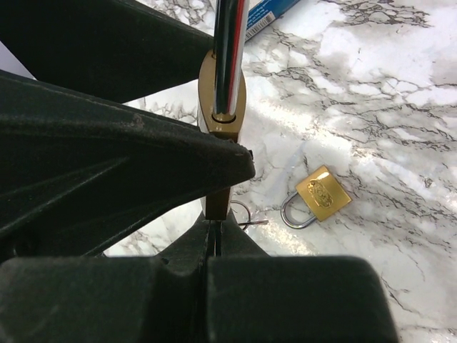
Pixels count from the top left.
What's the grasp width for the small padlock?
approx. 3.6 cm
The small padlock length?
approx. 5.7 cm
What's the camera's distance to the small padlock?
approx. 22.6 cm
